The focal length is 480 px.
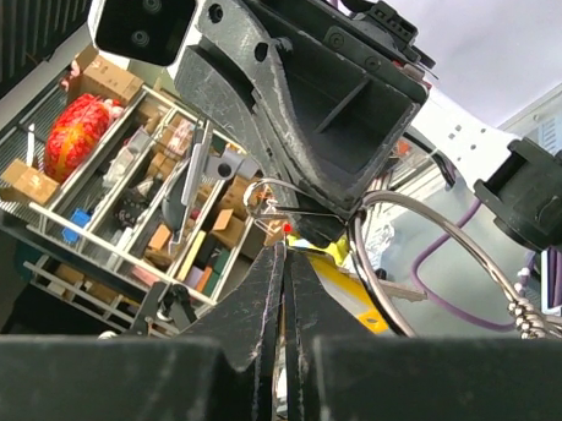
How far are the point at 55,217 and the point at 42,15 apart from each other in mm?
1530

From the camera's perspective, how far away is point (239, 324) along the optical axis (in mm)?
87

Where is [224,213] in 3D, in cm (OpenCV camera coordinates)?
(-42.6, 2.2, 365.6)

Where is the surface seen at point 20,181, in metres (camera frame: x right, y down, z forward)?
(-1.769, -0.196, 3.268)

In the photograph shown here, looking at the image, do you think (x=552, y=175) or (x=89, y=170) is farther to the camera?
(x=89, y=170)

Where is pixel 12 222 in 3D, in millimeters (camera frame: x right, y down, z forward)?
(-1914, 82, 3445)

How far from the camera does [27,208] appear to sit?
344.3cm

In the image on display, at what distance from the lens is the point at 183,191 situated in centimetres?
62.4

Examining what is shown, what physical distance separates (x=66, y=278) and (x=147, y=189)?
3.209 feet

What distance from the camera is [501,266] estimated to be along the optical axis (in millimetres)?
575

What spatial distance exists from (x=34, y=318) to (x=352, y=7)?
4109mm

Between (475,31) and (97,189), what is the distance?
10.852 feet

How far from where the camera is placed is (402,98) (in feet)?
0.62

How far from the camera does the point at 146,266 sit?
3.38m

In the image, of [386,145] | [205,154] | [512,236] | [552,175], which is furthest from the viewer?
[205,154]

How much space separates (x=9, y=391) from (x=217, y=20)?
191 millimetres

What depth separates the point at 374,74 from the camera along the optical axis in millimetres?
192

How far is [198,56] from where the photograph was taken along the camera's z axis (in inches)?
8.03

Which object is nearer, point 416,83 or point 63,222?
point 416,83

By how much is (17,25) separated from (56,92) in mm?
566

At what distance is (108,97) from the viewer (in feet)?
12.35

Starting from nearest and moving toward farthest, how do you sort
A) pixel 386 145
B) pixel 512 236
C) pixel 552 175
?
pixel 386 145, pixel 552 175, pixel 512 236
